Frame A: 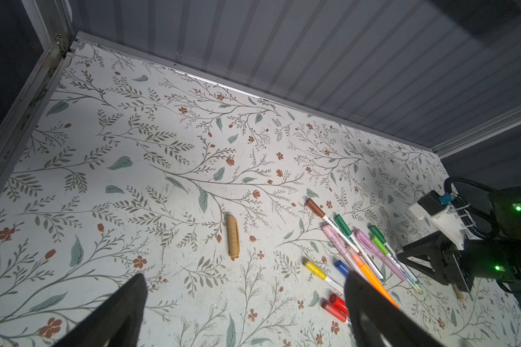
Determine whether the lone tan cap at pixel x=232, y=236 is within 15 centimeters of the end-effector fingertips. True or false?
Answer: false
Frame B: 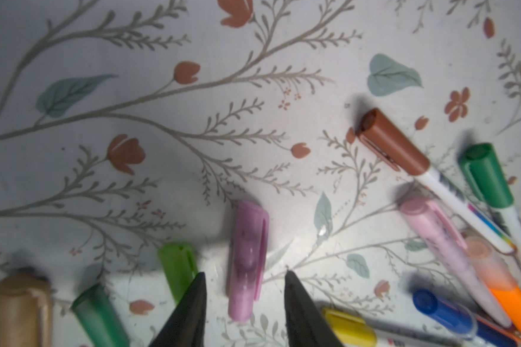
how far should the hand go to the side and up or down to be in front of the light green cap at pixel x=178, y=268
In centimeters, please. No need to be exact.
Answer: Aiming the tool tip at the light green cap at pixel x=178, y=268 without moving forward requires 3 centimeters left and 1 centimeter up.
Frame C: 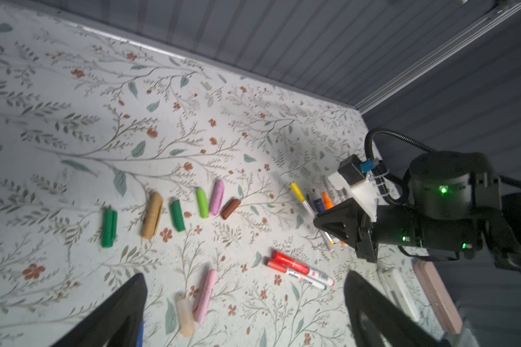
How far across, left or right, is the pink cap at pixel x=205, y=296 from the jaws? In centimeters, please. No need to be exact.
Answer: Compared with the fingertips, the pink cap at pixel x=205, y=296 sits off to the side by 5 centimeters left.
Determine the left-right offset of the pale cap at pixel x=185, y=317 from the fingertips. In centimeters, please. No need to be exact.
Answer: Centering the tool tip on the pale cap at pixel x=185, y=317 calls for a sideways translation of 7 centimeters left.
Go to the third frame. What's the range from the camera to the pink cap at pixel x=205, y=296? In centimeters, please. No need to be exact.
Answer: Looking through the camera, the pink cap at pixel x=205, y=296 is about 26 centimeters away.
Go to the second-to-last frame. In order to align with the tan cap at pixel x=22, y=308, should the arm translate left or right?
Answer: Relative to my fingers, the tan cap at pixel x=22, y=308 is on my left.
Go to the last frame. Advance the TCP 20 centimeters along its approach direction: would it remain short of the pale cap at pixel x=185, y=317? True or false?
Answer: false
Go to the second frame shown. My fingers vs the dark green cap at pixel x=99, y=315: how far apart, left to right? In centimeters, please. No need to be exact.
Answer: The TCP must translate sideways to align with the dark green cap at pixel x=99, y=315, by 7 centimeters left.
